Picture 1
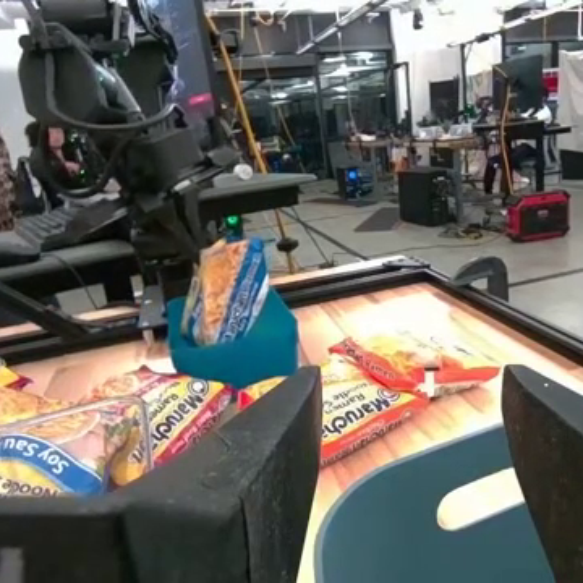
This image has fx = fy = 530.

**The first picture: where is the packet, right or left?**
Right

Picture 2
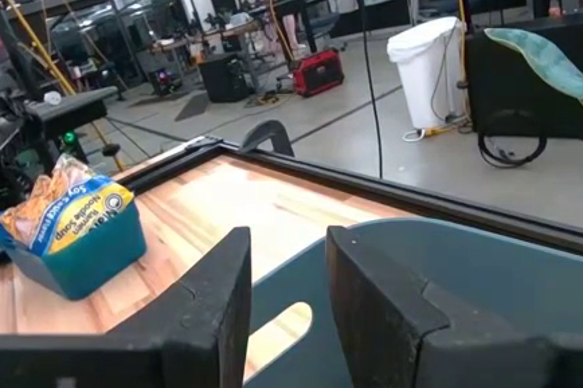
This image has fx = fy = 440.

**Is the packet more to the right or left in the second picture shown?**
Left

